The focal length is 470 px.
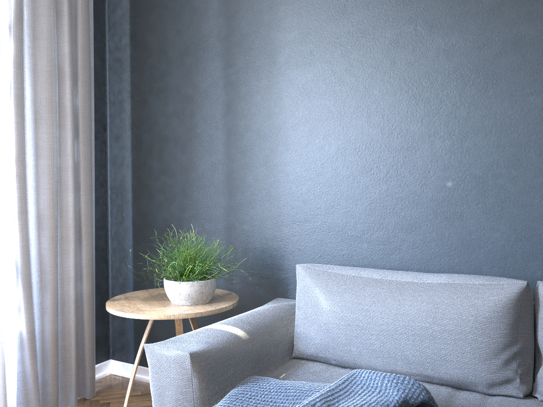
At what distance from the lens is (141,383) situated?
2716mm

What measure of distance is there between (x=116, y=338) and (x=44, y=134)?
4.28 feet

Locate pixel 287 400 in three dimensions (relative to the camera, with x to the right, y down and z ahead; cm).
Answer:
(5, 59, 146)

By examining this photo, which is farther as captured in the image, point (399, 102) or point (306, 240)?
point (306, 240)

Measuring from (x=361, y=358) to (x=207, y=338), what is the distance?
0.57 meters

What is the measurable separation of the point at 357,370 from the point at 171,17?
2.10 meters

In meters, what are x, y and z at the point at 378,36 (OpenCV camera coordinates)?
(0.47, -0.76, 2.06)

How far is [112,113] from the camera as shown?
9.32 ft

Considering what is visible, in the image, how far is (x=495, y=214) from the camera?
1857 mm

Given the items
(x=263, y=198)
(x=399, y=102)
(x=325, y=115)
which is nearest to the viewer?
(x=399, y=102)

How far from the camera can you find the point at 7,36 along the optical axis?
2.09 m

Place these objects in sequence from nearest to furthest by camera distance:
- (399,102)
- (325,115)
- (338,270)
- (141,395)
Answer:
(338,270) → (399,102) → (325,115) → (141,395)

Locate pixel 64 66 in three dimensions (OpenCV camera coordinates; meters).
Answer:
(-1.03, -0.72, 2.35)

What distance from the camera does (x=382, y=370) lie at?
1692 mm

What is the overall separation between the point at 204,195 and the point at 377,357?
1.28 metres

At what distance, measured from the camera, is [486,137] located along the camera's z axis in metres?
1.86

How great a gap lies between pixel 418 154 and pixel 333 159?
382 mm

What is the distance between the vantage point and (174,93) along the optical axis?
2610mm

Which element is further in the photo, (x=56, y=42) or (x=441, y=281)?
(x=56, y=42)

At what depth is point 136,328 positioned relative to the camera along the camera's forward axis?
110 inches

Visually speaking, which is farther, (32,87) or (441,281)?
(32,87)

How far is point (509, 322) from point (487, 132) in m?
0.75

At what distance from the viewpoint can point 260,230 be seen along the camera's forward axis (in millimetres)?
2368
